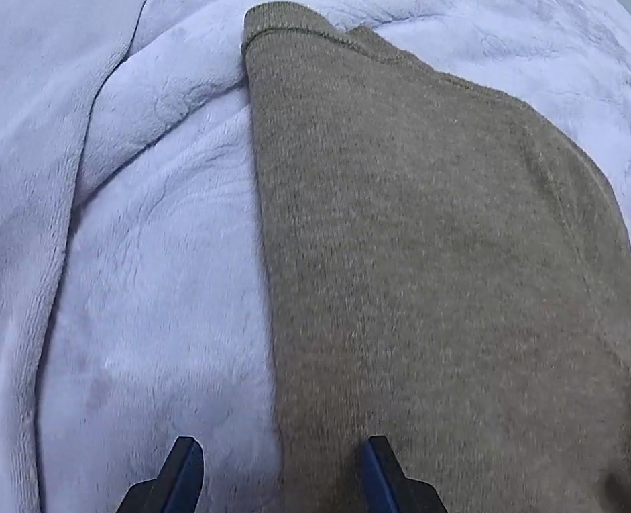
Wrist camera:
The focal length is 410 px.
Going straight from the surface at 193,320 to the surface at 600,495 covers 21.3 centimetres.
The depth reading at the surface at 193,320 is 16.0 centimetres.
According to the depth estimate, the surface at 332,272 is 14.0 centimetres from the camera.
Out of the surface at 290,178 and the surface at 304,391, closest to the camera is the surface at 304,391.
